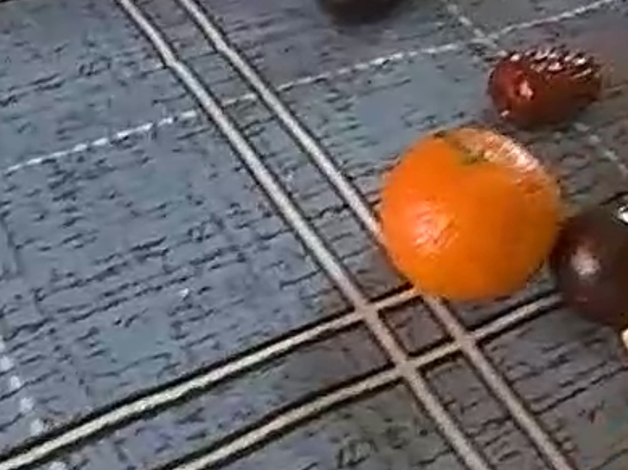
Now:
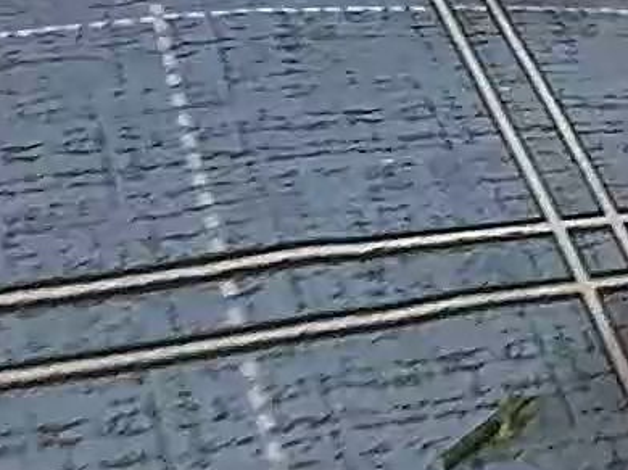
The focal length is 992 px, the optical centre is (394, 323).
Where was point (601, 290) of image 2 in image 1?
[423, 367]
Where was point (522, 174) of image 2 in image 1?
[321, 266]
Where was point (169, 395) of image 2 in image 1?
out of view
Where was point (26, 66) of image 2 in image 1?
out of view
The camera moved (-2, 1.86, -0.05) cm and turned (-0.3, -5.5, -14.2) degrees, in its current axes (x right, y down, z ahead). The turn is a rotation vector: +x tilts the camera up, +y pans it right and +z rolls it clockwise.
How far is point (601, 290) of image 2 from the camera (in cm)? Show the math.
Same point in image 1: (423, 367)
Lens distortion: small
Corrected for the turn = (423, 367) rotated by (0.3, 5.5, 14.2) degrees = (507, 380)
Shift in x = 507 - 601 = -94 px
Pixels from centre = 507 - 394 = 113 px
Depth = (focal length * move right - pixels from centre * move ahead) / shift = (992 * (-2) - 113 * (-0.05)) / (-94) = (-1984 - (-5.65)) / (-94) = -1978.35 / (-94) = 21.0 cm
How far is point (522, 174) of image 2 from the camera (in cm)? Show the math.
Same point in image 1: (321, 266)
Lens distortion: small
Corrected for the turn = (321, 266) rotated by (0.3, 5.5, 14.2) degrees = (432, 257)
Shift in x = 432 - 522 = -90 px
Pixels from centre = 432 - 394 = 38 px
Depth = (focal length * move right - pixels from centre * move ahead) / shift = (992 * (-2) - 38 * (-0.05)) / (-90) = (-1984 - (-1.9)) / (-90) = -1982.1 / (-90) = 22.0 cm
